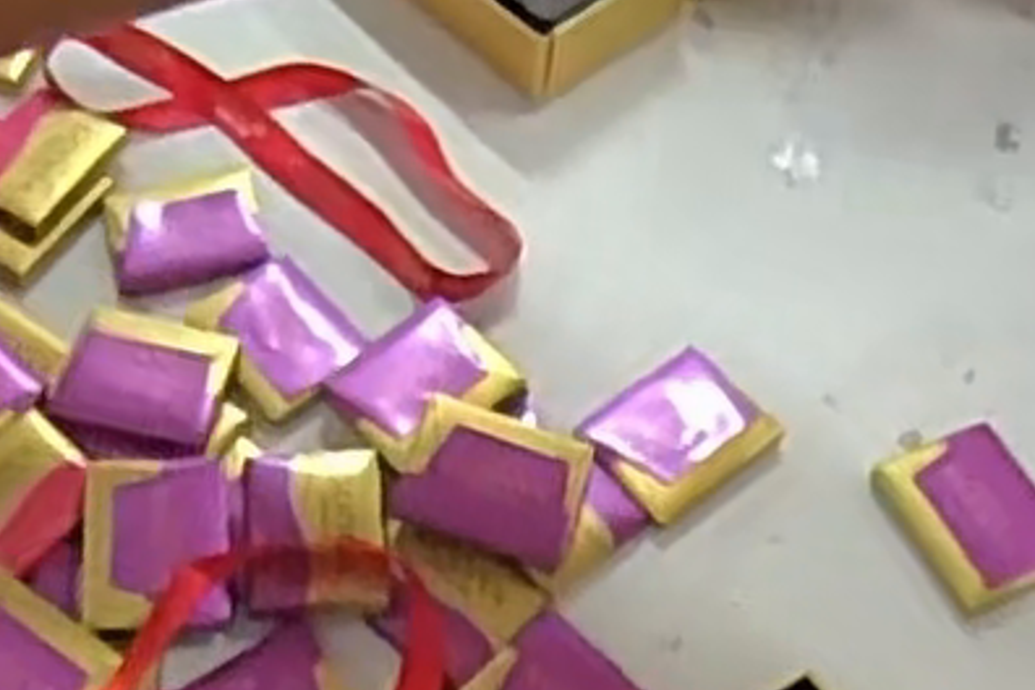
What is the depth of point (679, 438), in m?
0.42
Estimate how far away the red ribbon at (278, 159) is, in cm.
48.0
